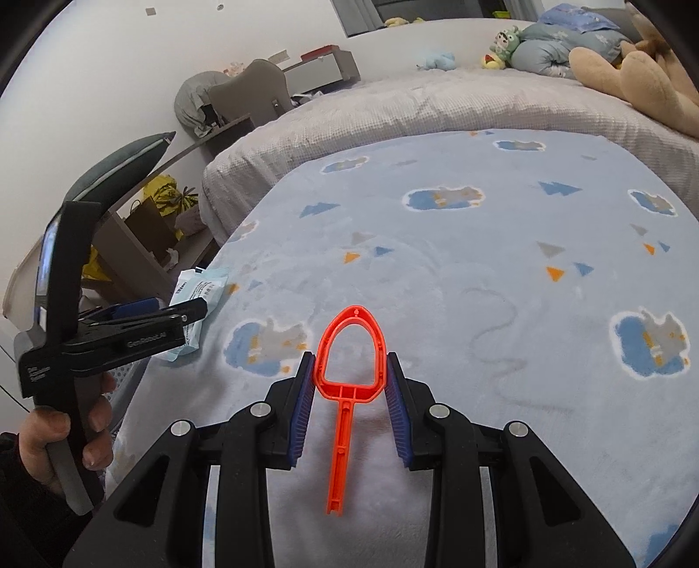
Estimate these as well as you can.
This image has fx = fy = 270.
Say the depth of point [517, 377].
~0.123 metres.
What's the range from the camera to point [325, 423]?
~0.145 metres.
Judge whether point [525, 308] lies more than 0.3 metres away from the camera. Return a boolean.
False
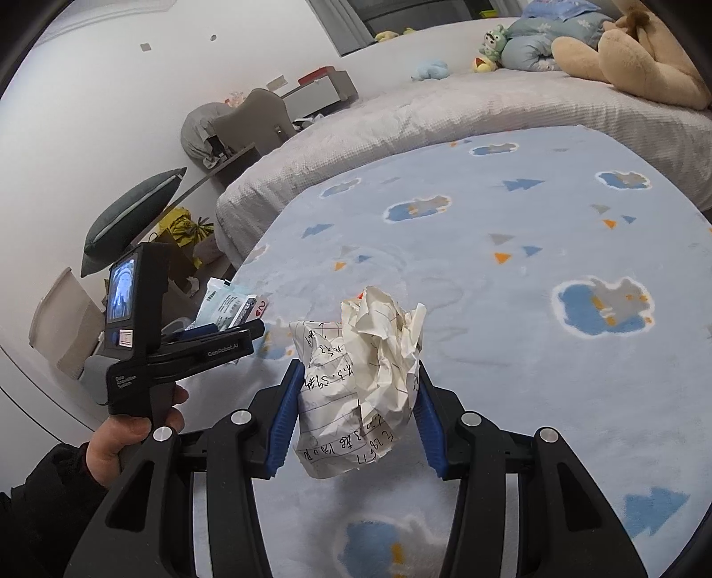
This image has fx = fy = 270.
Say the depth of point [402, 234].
~0.298 metres.
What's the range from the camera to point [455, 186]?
~0.326 metres.
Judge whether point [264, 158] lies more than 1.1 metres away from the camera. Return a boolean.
False
